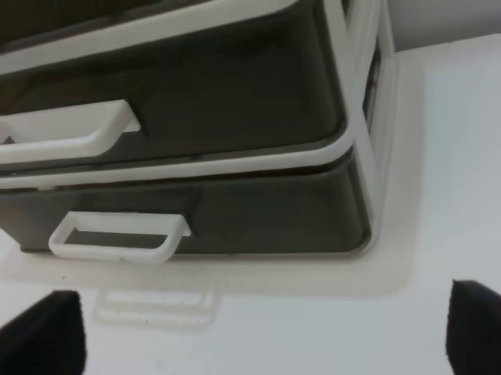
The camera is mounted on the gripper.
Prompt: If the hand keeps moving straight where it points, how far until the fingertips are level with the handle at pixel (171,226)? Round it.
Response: 21 cm

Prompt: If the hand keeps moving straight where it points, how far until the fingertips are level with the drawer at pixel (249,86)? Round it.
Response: 14 cm

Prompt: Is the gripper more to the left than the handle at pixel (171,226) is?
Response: No

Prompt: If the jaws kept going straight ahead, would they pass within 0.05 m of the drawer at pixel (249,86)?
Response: Yes

